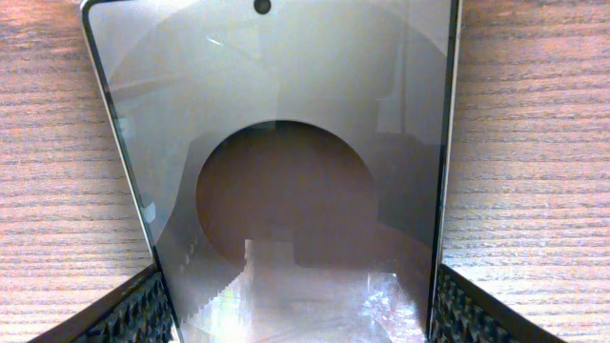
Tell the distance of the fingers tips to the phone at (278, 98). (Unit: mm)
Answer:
56
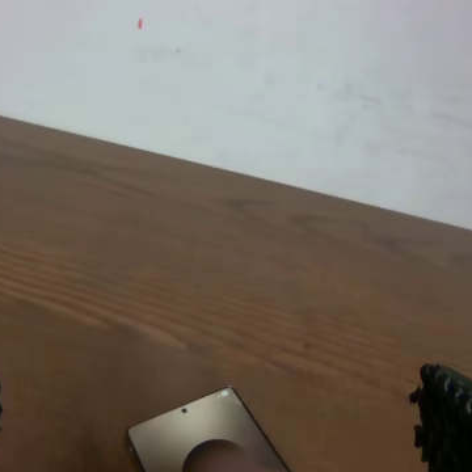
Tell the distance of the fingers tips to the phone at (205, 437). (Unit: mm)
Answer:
181
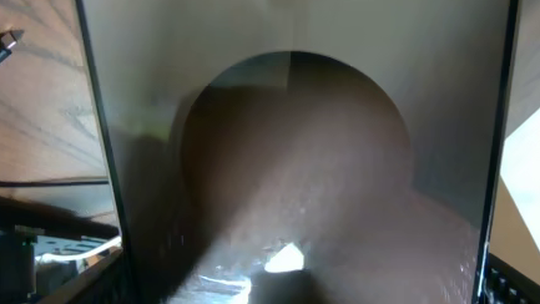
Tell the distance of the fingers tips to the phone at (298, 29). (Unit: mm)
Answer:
56
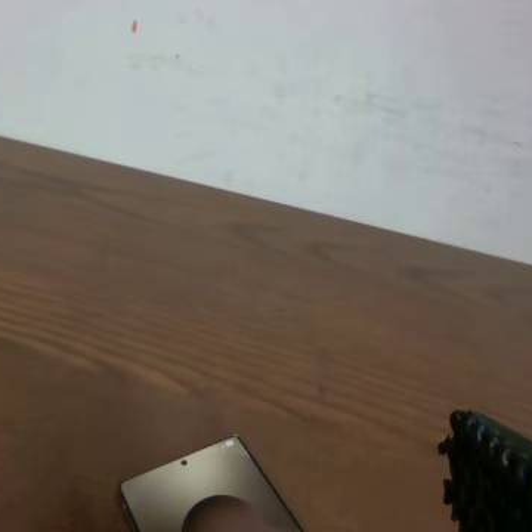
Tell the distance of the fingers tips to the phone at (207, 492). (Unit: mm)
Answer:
181
